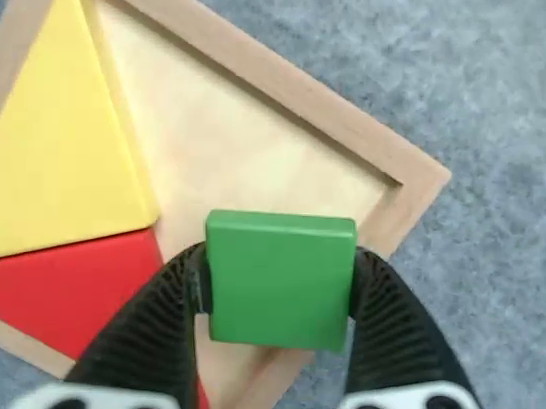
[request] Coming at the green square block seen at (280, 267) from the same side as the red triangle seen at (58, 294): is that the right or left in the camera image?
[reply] left
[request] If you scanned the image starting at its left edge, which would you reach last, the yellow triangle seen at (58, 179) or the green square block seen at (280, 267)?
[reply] the green square block
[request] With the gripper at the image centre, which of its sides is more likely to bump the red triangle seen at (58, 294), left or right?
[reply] left
